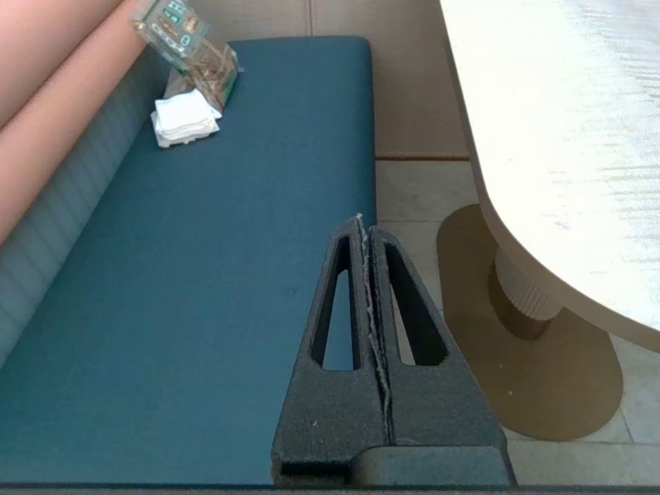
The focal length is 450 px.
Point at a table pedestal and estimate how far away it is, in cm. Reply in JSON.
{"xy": [537, 353], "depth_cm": 116.3}
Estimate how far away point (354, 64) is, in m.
1.267
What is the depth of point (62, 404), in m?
0.633
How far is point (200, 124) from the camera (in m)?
1.034
